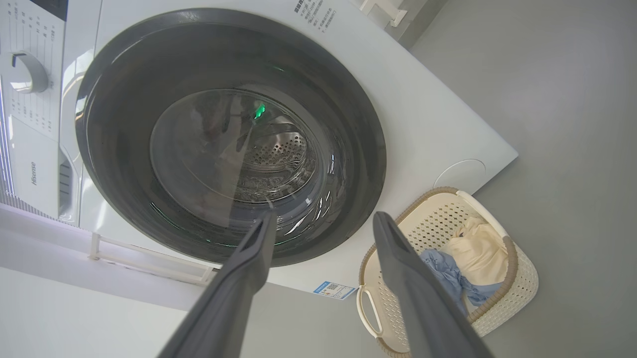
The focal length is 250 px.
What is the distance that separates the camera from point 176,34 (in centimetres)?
26.6

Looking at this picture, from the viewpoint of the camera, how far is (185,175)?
452 mm

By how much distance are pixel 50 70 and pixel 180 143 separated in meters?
0.190

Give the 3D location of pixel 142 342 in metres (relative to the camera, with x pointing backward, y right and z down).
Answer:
(-1.423, -1.045, 0.864)

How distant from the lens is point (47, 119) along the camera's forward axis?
0.360 m

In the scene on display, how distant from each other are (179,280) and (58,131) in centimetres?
180.4

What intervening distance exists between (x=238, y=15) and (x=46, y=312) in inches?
74.02

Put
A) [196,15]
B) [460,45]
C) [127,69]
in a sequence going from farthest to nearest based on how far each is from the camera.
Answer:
[460,45] > [127,69] > [196,15]

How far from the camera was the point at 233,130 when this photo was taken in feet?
1.369

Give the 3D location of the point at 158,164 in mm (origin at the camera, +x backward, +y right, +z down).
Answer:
(-413, -270, -58)

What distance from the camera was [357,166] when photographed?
39.8 cm

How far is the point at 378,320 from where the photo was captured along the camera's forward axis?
48.2 centimetres

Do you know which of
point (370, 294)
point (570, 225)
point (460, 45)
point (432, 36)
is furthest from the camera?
point (432, 36)

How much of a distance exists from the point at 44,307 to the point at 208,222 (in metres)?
1.549

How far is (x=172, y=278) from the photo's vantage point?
1844mm

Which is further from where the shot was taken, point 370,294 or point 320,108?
point 370,294

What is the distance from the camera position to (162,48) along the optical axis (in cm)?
27.7

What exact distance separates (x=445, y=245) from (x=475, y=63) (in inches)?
21.41

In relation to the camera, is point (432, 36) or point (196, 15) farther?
point (432, 36)

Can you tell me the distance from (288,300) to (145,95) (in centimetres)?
99.5

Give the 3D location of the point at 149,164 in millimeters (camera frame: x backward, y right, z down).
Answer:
(-403, -279, -56)

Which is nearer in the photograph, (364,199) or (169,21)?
(169,21)

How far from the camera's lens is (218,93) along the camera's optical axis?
34.4cm
